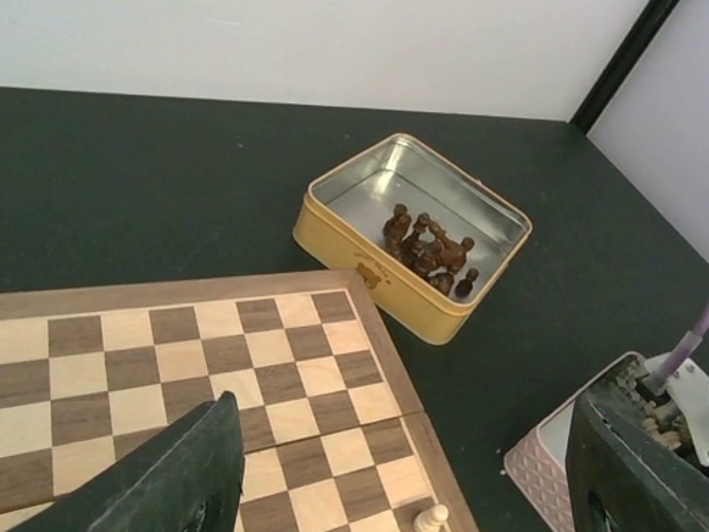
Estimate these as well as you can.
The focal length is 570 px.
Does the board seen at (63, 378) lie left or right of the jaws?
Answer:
Left
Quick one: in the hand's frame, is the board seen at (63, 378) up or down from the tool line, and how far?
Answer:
Down 15 cm
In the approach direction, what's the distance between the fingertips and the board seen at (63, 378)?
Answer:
20 cm
